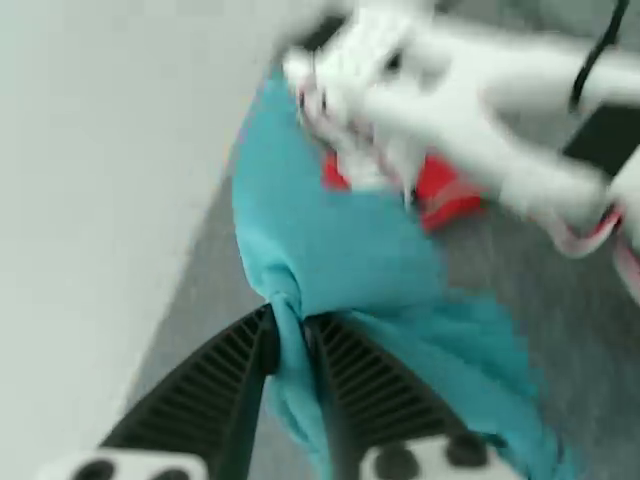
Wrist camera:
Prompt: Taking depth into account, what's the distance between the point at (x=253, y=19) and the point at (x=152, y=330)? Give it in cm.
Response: 45.3 centimetres.

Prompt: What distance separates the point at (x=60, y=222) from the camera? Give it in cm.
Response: 46.6 centimetres.

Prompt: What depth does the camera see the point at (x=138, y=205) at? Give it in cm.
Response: 53.4 centimetres.

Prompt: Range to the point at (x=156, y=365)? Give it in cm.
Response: 54.9 centimetres.

